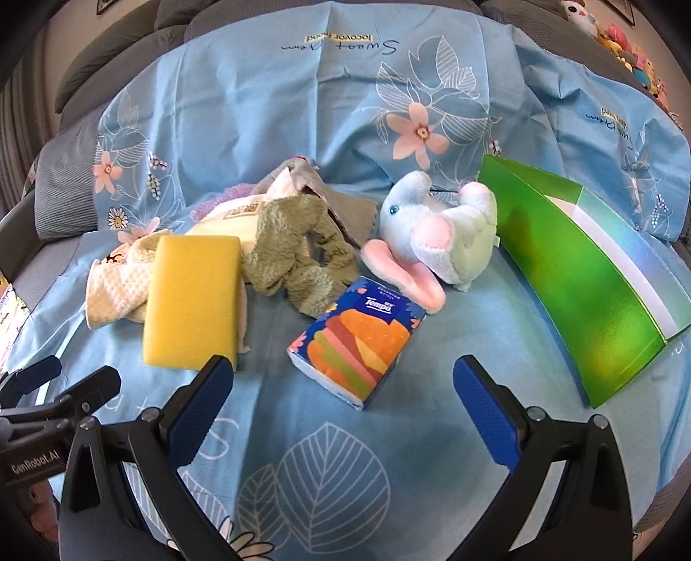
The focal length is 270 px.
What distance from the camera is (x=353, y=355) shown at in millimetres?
136

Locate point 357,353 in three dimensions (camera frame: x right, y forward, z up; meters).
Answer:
(0.006, 0.136, -0.037)

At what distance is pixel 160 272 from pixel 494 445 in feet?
0.663

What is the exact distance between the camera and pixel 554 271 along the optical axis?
15.9 cm

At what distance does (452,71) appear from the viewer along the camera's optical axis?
0.261 meters

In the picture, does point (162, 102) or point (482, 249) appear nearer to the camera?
point (482, 249)

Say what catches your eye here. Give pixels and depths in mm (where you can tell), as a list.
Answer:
- plush elephant (436, 241): 158 mm
- Tempo tissue pack (358, 345): 140 mm
- green box (605, 276)
- yellow sponge (192, 302): 146 mm

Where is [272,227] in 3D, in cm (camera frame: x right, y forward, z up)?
(-5.0, 17.1, 3.7)

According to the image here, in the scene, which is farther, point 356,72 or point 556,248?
point 356,72

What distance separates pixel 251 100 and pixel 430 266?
35.0 cm

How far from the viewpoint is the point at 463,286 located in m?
0.196

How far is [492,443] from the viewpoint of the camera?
0.068 m

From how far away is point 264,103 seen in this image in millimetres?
304

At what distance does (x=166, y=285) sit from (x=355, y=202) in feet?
0.728

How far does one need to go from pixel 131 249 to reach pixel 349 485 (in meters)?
0.274

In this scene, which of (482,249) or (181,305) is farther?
(482,249)

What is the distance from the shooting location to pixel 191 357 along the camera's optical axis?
13.6 centimetres

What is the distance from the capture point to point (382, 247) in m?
0.200
